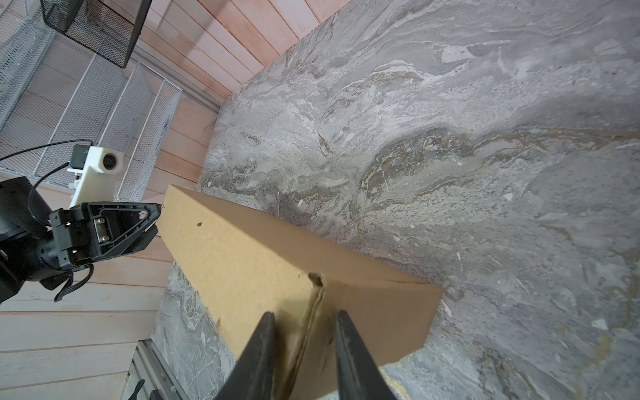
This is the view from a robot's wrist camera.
The gripper's remaining advance to be level with the cardboard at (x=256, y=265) is 26 mm.
Centering the claw on the cardboard means moving it 23 mm left and 6 mm up.
